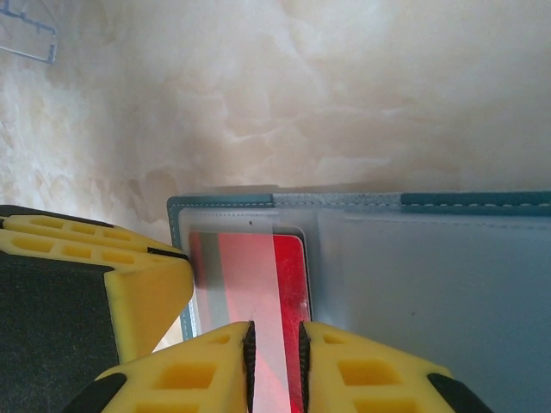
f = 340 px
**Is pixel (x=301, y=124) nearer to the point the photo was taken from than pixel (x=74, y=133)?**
yes

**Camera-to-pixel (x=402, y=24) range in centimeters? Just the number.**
8.0

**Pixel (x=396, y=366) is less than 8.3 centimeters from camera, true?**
yes

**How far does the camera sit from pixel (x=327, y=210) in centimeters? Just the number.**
9.6

